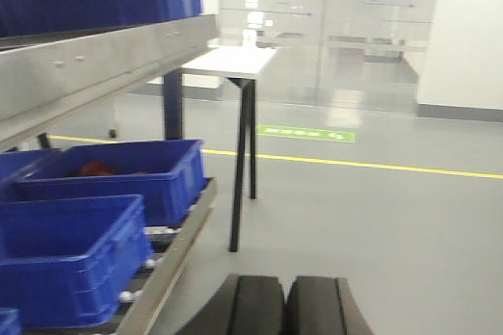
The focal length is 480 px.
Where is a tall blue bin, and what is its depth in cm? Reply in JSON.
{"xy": [172, 184], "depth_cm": 138.2}
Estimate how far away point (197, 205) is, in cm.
153.4
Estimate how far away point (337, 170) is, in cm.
297.8
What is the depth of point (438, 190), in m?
2.75
